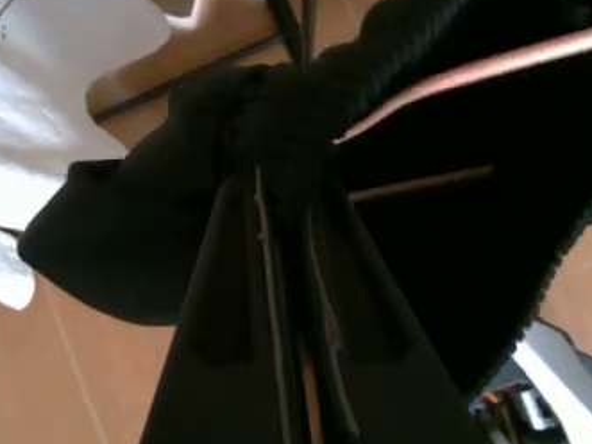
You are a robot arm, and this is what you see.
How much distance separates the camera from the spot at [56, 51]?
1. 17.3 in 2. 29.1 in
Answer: 2
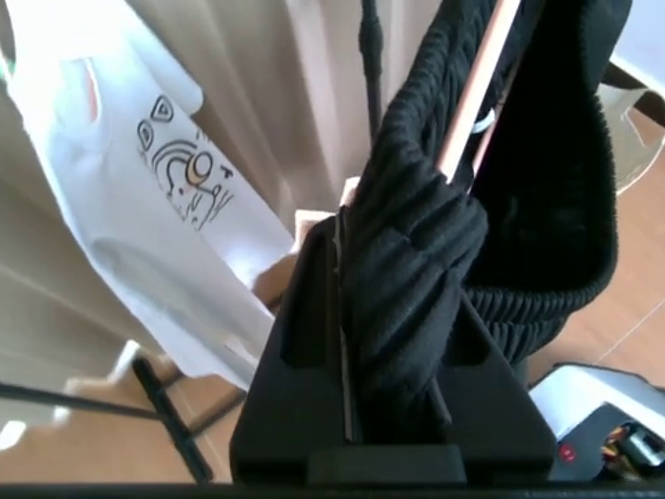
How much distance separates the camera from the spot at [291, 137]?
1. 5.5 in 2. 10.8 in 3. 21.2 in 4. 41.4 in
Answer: 4
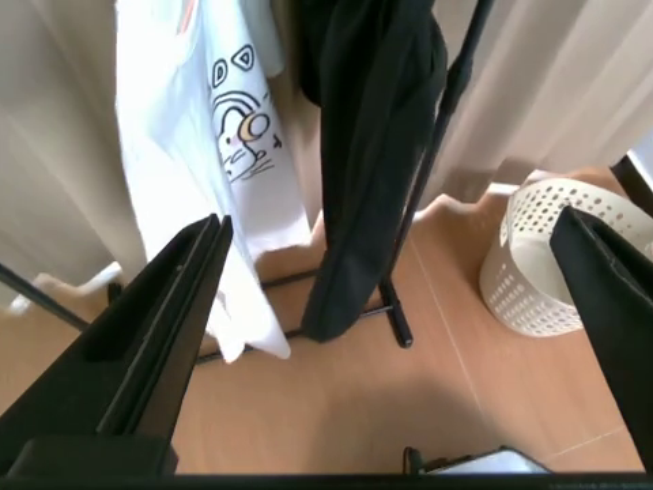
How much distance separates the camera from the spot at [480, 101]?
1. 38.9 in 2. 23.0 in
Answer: 1
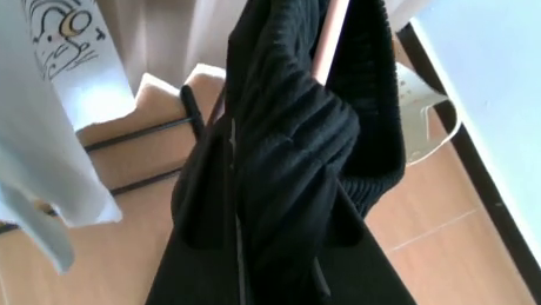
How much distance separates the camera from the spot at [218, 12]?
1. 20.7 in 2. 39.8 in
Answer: 2
